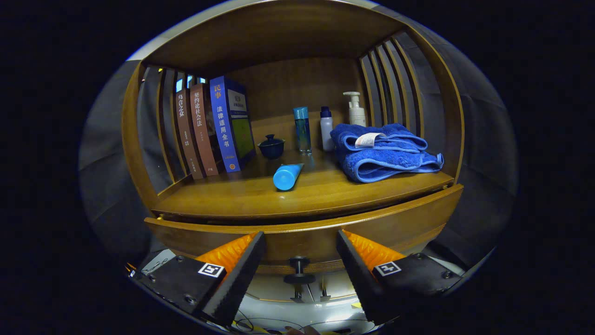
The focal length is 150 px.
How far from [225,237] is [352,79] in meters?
0.546

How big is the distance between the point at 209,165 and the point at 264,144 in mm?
151

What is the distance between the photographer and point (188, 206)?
185 millimetres

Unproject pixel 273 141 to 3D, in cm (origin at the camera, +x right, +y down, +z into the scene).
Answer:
(-7.2, -9.4, 38.0)

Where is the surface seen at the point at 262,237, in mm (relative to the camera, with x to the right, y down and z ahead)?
(-34, 64, 120)

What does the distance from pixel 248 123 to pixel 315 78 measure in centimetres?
26.6

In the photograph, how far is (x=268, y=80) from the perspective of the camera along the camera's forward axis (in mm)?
385

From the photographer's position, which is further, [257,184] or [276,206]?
[257,184]

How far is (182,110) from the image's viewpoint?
248 mm

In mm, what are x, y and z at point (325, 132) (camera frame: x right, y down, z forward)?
(59, -115, 360)

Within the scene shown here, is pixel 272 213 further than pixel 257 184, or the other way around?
pixel 257 184

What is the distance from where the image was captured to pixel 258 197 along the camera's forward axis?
0.200 metres

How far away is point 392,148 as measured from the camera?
187 mm

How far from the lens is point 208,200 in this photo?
0.202 metres

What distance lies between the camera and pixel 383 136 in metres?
0.199

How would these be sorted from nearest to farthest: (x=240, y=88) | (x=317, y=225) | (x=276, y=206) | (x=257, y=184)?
1. (x=317, y=225)
2. (x=276, y=206)
3. (x=257, y=184)
4. (x=240, y=88)

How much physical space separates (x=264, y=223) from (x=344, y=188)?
0.112 metres

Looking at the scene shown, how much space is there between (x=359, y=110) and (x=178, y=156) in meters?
0.469

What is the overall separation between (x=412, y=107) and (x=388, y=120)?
98mm

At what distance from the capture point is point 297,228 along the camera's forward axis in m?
0.127

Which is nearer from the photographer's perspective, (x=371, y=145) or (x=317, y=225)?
(x=317, y=225)

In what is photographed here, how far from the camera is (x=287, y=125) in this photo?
0.447 m

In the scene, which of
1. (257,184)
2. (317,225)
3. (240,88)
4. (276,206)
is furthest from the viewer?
(240,88)
